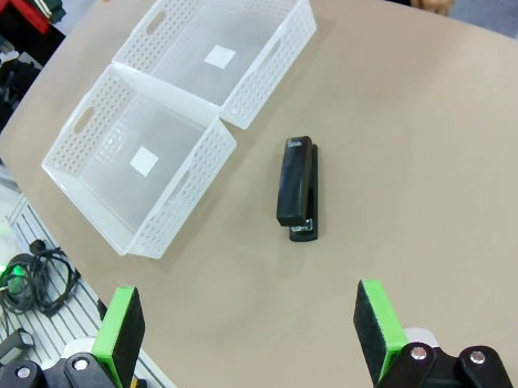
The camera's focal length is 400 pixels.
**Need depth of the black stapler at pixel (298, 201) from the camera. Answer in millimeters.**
412mm.

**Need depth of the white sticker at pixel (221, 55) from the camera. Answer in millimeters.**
632mm.

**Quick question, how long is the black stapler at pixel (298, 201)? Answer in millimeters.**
119mm.

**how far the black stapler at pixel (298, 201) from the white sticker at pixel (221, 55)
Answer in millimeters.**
326mm.

